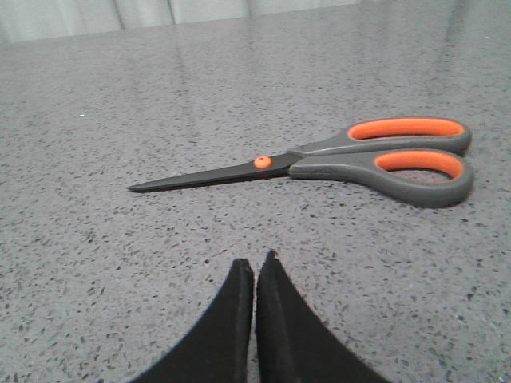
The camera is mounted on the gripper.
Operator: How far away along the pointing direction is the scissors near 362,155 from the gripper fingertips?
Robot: approx. 11.2 cm
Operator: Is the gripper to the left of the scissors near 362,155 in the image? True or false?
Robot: true
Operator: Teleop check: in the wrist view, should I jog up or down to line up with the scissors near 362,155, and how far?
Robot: 0.5 cm up
